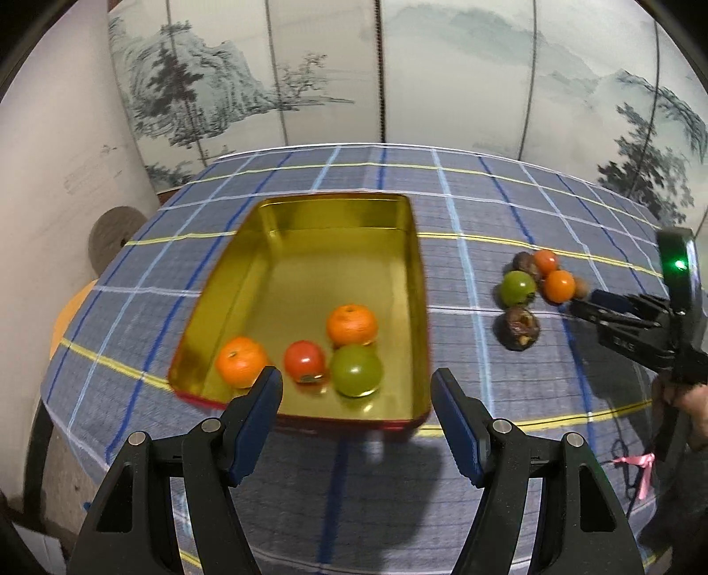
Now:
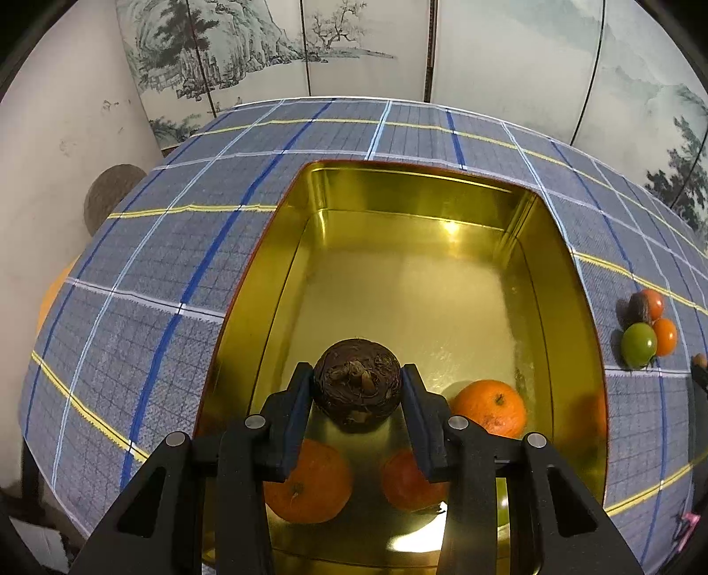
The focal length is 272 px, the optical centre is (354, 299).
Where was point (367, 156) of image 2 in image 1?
[309, 192]
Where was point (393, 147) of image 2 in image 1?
[331, 183]
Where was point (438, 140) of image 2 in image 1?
[367, 173]
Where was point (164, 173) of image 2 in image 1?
[167, 212]
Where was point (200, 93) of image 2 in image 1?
[190, 141]
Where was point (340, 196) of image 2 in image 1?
[284, 220]
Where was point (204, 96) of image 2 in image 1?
[194, 144]
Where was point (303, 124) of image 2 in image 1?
[270, 172]
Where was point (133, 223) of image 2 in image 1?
[147, 247]
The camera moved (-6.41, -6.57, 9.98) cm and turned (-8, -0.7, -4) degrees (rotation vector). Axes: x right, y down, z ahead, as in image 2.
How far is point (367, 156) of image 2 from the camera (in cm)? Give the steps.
Same point in image 1: (309, 192)
Lens distortion: too large to triangulate
Depth by eye ≈ 26.8 cm
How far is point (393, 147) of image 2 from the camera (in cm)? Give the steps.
Same point in image 1: (331, 183)
Lens distortion: too large to triangulate
Depth by eye ≈ 28.1 cm
